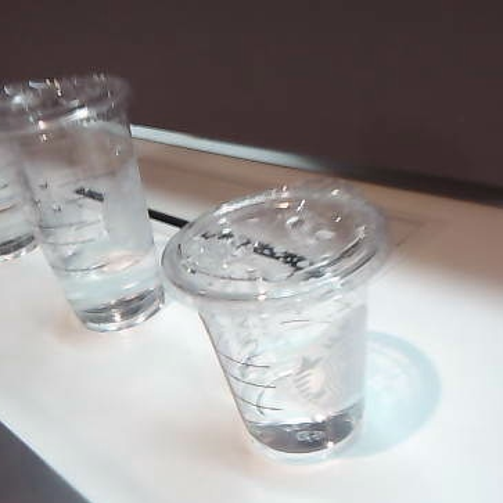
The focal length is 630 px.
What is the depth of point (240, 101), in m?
0.607
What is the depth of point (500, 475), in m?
0.277
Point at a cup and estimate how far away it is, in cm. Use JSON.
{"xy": [275, 266], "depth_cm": 25.0}
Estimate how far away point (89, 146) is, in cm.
36.0
